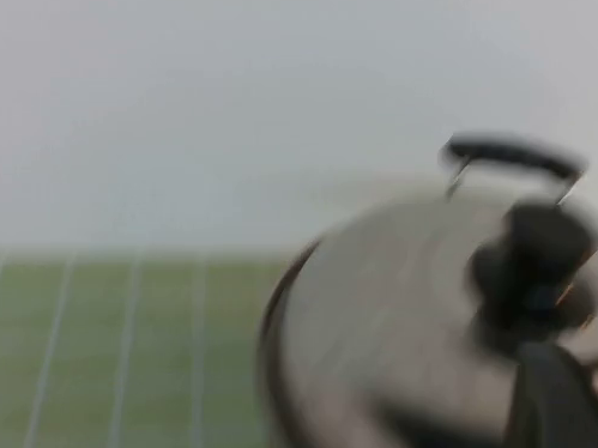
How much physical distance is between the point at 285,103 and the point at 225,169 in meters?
0.07

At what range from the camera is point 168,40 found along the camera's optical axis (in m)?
0.48

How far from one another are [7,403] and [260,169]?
0.772 ft

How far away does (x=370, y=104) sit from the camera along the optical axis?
1.718ft

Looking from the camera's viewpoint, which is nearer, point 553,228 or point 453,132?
point 553,228

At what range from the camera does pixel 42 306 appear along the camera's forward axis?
0.55 metres

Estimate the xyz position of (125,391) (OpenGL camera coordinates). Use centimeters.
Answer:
(-11.6, -11.2, -49.1)

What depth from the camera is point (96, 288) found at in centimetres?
57.2

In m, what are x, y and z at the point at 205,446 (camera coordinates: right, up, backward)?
(-0.058, -0.139, -0.460)

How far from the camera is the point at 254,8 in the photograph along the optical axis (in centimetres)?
47.1

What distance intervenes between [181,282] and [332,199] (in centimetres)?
13.8

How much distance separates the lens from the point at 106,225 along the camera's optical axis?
573 mm

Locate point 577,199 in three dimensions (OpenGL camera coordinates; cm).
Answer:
(22.8, 2.0, -59.1)

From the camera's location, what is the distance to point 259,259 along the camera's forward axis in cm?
61.0

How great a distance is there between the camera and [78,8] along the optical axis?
0.46m

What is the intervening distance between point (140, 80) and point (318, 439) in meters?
0.30

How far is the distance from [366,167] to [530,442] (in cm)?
46.7

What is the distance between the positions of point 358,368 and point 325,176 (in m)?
0.28

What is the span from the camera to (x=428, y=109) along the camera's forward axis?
531 millimetres

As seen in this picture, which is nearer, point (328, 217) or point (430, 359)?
point (430, 359)
